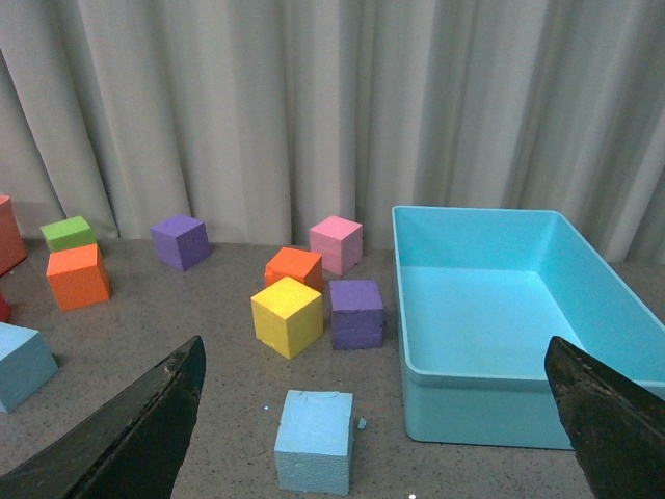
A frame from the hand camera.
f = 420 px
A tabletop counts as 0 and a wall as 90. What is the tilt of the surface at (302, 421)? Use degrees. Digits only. 2
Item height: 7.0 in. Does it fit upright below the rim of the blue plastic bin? No
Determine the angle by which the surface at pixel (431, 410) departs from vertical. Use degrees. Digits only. 6
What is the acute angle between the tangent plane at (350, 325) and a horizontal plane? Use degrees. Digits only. 90
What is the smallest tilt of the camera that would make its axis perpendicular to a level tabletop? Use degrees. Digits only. 61
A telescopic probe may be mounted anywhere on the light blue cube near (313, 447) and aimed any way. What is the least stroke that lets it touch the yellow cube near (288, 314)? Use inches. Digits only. 3.8
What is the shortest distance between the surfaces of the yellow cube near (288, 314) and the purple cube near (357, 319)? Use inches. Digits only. 0.4
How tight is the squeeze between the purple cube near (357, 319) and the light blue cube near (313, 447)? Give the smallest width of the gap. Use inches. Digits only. 4.5
